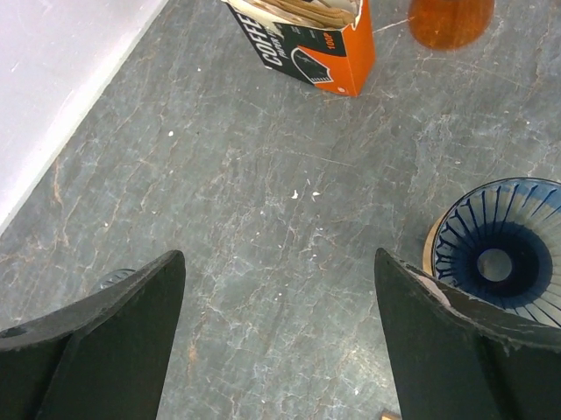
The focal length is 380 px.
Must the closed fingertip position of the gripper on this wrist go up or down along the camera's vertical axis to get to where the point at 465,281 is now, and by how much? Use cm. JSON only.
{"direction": "down", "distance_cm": 3.0}

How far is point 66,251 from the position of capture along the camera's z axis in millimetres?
549

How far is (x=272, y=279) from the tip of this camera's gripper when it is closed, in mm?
305

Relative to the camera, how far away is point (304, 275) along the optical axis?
437 millimetres

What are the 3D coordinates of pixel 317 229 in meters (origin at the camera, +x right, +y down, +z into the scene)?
(0.043, 0.023, 0.441)

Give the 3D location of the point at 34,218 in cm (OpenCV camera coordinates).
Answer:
(-37.7, 1.3, 57.8)

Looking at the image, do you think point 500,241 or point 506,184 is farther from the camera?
point 500,241

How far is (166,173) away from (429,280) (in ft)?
1.510

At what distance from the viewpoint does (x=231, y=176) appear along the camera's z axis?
487 millimetres

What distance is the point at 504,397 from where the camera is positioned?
6.2cm

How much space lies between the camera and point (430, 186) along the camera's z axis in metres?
0.411

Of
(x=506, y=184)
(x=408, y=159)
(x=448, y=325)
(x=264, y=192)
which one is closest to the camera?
(x=448, y=325)

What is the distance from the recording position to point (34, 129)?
0.564 m

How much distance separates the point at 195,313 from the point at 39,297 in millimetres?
258

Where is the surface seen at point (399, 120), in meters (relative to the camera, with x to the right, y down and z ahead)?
(0.136, -0.103, 0.433)

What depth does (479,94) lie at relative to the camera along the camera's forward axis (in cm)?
41.1

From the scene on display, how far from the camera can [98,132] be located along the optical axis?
1.860ft

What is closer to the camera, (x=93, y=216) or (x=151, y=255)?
(x=151, y=255)

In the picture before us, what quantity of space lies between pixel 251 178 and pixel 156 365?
0.374m

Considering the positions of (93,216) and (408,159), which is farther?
(93,216)

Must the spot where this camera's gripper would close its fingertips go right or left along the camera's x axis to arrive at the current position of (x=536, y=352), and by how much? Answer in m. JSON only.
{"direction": "right", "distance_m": 0.038}

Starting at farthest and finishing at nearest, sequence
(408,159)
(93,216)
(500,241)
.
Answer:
1. (93,216)
2. (408,159)
3. (500,241)

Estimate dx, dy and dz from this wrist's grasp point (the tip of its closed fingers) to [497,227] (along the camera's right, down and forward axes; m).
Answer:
(0.147, -0.008, 0.104)

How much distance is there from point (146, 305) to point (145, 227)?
0.433 metres

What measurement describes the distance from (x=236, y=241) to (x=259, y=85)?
20.6 centimetres

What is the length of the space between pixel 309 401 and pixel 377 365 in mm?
85

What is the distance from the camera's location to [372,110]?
44.5cm
